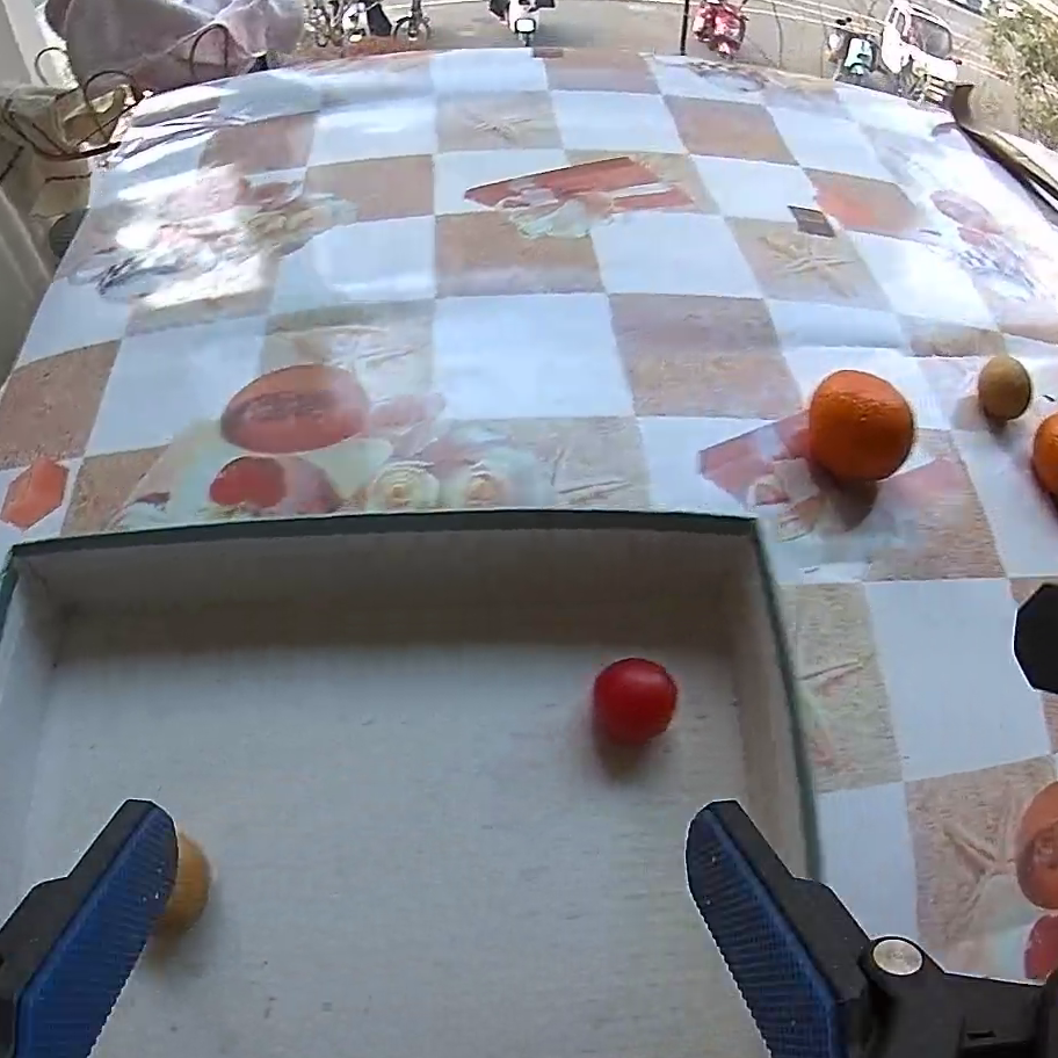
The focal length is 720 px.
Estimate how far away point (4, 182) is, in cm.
62.6
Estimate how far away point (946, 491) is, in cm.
20.5
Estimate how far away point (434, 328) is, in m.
0.250
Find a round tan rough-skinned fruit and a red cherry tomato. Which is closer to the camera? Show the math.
Round tan rough-skinned fruit: at (1001, 382), depth ≈ 20.2 cm
Red cherry tomato: at (633, 696), depth ≈ 16.7 cm
Comparison: 16.7 < 20.2
Answer: red cherry tomato
